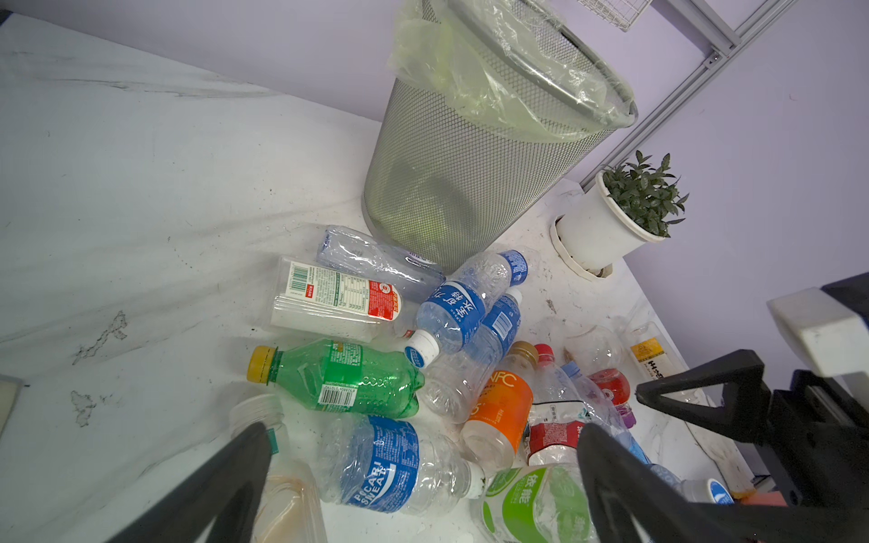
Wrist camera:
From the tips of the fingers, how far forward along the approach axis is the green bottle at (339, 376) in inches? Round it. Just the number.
6
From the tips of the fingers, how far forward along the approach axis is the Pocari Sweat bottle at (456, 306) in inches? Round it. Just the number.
8
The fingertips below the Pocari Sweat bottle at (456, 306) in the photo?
yes
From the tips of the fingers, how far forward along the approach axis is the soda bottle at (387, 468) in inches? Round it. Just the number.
4
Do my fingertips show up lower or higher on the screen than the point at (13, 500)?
higher
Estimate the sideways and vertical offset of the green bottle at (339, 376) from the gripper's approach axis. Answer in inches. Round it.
left: 3, then down: 5
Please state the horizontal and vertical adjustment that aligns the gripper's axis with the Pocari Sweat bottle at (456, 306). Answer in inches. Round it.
right: 1, then down: 4
